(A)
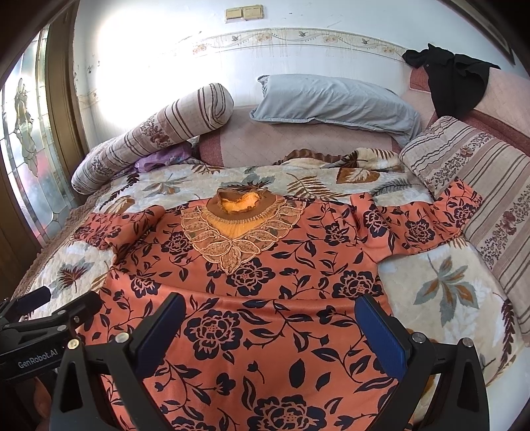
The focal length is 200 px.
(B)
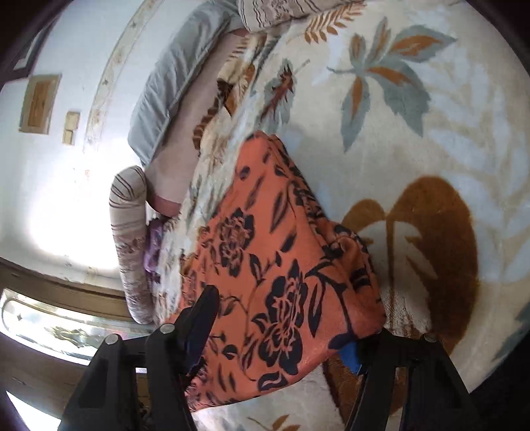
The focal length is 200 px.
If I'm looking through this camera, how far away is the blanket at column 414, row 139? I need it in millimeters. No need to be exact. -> 93 mm
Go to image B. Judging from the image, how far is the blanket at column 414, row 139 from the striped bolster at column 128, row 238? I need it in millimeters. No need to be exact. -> 797 mm
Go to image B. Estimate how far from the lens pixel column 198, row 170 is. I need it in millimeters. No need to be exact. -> 555 mm
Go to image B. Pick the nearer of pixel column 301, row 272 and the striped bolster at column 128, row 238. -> pixel column 301, row 272
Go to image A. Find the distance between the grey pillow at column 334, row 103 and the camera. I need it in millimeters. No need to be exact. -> 506 mm
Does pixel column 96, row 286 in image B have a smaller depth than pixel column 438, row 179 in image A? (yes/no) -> no
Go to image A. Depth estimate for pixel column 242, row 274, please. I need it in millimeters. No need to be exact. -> 313 mm
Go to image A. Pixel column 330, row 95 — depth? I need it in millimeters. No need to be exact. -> 495 mm
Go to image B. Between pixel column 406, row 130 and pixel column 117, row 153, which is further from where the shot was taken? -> pixel column 117, row 153
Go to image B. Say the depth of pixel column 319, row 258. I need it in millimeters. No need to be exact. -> 102 mm
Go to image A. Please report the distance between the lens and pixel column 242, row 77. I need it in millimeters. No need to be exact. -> 740 mm
